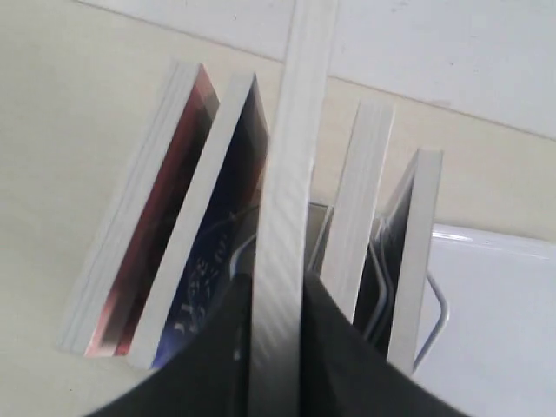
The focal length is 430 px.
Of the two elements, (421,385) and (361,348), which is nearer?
(361,348)

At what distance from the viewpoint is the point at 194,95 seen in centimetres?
22.5

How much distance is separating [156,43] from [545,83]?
38.4 cm

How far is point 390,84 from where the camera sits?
0.440 metres

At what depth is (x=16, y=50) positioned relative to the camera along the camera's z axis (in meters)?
0.475

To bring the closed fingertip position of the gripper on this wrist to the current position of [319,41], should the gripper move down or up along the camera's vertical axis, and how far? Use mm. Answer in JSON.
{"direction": "up", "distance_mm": 66}

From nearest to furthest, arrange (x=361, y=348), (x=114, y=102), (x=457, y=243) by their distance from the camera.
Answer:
(x=361, y=348), (x=457, y=243), (x=114, y=102)

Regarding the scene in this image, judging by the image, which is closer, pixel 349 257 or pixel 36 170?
pixel 349 257

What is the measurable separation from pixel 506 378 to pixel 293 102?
370 millimetres

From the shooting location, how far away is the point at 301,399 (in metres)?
0.095

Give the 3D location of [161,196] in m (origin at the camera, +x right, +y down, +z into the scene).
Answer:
(-0.057, 0.003, 0.213)

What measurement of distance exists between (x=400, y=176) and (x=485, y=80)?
113 millimetres

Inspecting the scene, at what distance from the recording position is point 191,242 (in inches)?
7.52

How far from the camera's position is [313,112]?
96 mm

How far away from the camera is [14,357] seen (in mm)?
372

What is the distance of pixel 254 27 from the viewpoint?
42.8 centimetres

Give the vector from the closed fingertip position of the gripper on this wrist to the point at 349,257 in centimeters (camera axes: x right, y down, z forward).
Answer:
(3.2, -0.3, 6.7)

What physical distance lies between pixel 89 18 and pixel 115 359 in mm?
366

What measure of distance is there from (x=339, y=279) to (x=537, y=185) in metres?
0.328

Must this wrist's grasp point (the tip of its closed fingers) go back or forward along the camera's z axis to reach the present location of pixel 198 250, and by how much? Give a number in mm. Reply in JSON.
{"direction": "forward", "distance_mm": 78}

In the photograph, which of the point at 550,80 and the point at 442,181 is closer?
the point at 550,80

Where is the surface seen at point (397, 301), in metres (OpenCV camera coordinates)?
(0.051, 0.046, 0.181)

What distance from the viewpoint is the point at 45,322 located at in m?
0.381

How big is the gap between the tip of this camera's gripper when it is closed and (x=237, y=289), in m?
0.020

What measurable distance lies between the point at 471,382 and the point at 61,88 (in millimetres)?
485

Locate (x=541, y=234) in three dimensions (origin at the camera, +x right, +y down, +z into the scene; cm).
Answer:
(24.6, 4.0, 40.2)

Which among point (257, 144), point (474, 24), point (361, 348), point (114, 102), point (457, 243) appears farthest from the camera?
point (114, 102)
